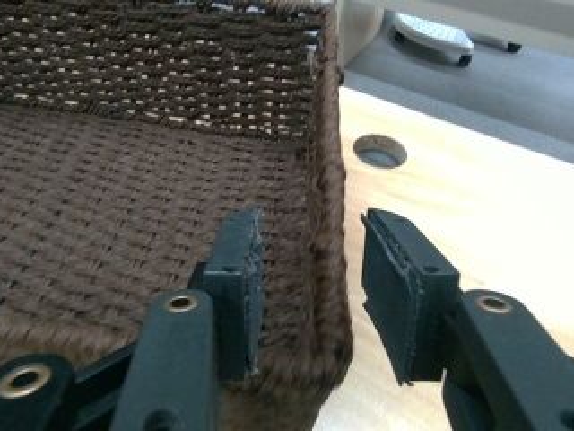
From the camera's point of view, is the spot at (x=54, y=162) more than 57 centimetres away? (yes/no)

No

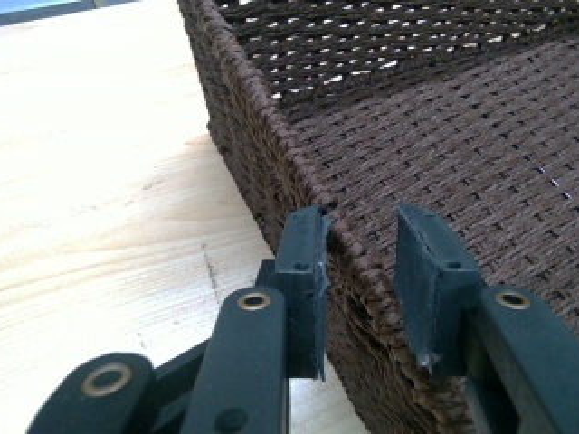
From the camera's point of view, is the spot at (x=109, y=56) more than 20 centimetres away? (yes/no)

Yes

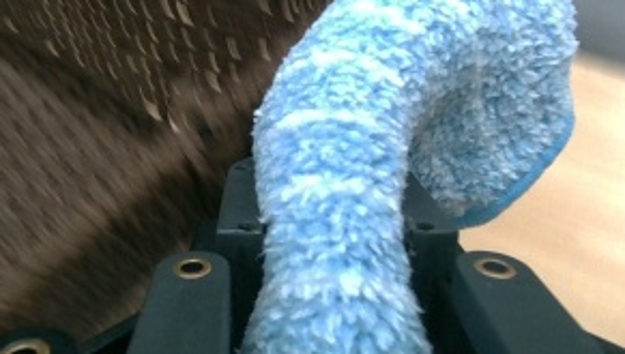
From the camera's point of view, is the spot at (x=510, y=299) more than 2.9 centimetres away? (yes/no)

Yes

